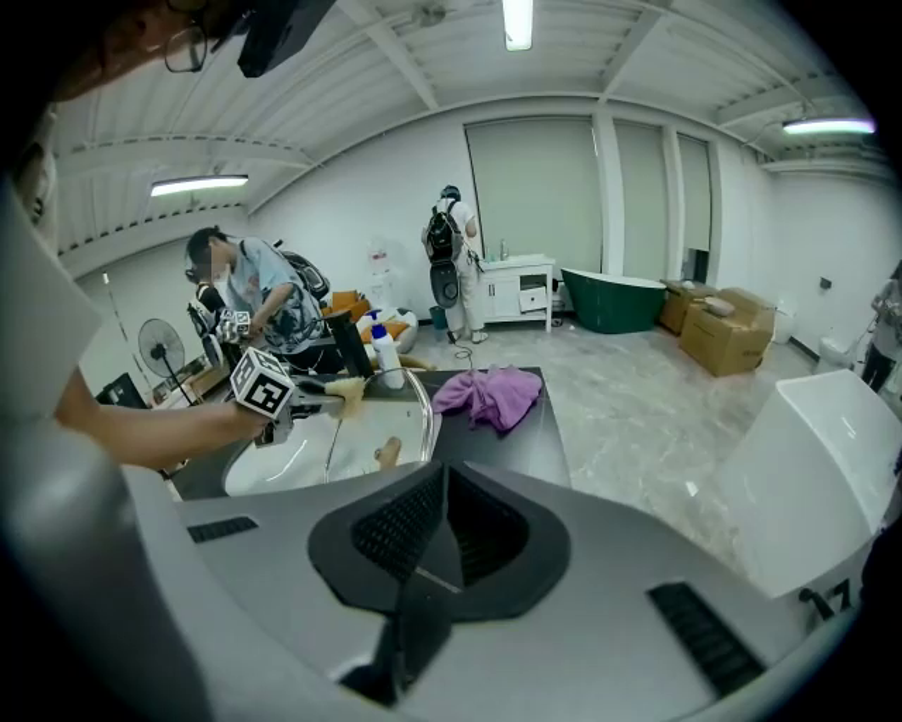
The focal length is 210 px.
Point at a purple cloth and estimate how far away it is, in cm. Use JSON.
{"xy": [485, 395], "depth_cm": 33.0}
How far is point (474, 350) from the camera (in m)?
2.206
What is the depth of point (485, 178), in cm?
213.4
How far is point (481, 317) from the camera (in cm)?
221.1
